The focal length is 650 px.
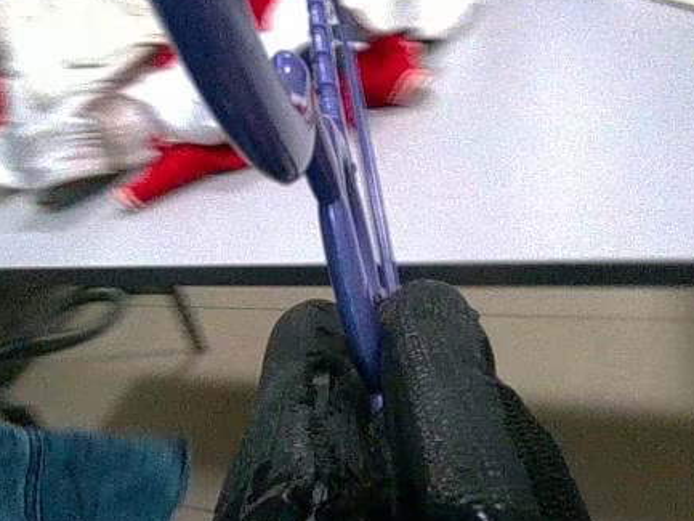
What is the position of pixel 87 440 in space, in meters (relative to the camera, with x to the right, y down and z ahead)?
(-0.152, 0.105, 0.373)

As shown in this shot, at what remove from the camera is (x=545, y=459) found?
6.2 centimetres

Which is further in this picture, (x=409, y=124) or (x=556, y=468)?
(x=409, y=124)

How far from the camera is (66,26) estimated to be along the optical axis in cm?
52.5

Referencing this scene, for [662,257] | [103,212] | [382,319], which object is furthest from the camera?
[103,212]

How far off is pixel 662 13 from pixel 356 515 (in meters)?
0.60

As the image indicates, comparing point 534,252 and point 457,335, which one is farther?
point 534,252

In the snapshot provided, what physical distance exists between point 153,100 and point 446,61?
244 mm

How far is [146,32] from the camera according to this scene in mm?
550

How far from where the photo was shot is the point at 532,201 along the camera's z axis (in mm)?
345

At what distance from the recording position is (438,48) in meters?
0.57

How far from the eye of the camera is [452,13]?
24.67 inches

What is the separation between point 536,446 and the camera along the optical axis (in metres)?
0.06

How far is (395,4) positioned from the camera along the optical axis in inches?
22.65

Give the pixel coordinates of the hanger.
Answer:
(340,172)

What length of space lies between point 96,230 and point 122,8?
10.18 inches

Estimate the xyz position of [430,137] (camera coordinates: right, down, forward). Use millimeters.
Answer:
(55, -81, 433)
